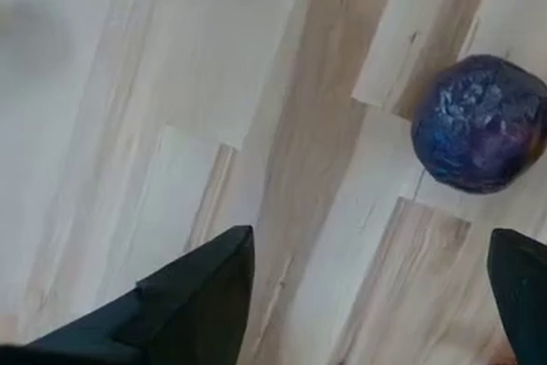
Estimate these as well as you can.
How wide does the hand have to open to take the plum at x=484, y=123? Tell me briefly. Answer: Best guess: 5.6 cm.
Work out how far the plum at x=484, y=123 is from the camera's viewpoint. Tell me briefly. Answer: Looks like 20.8 cm.
